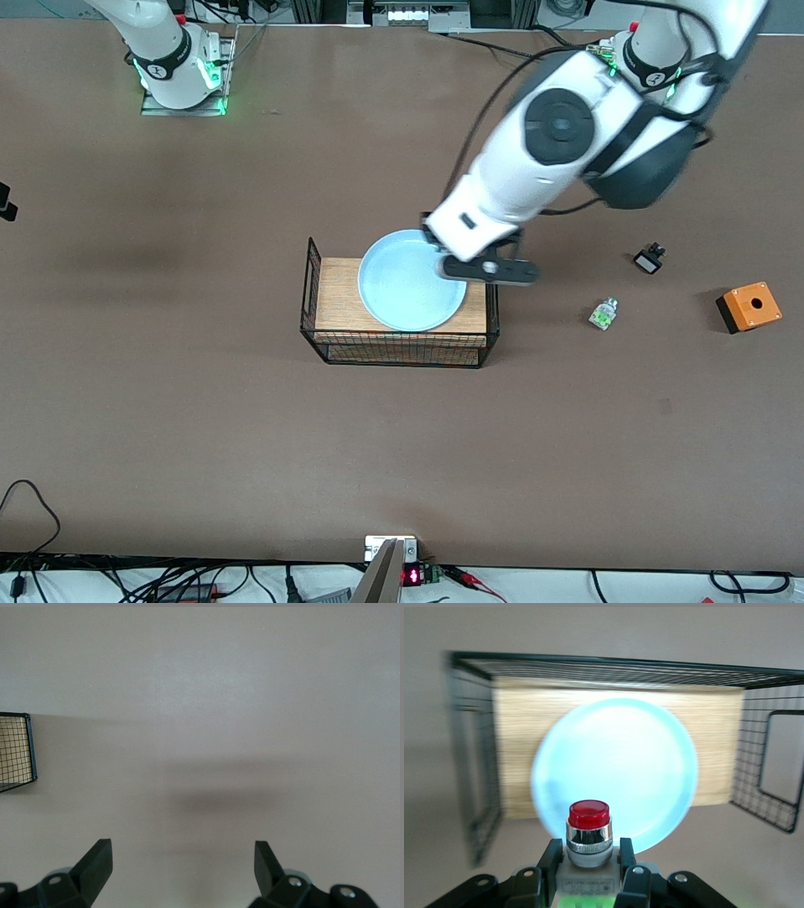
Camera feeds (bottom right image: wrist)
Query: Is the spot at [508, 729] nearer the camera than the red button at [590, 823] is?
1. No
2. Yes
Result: 1
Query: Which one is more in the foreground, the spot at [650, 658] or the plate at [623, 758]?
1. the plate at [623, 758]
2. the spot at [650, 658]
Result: 1
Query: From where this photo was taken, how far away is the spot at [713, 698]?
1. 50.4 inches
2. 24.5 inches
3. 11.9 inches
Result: 3
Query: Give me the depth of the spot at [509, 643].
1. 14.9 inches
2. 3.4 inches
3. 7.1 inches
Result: 1
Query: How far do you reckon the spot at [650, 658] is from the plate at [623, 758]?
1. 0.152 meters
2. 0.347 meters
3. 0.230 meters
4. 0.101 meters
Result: 3
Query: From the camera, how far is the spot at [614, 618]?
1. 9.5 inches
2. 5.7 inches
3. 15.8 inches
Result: 3
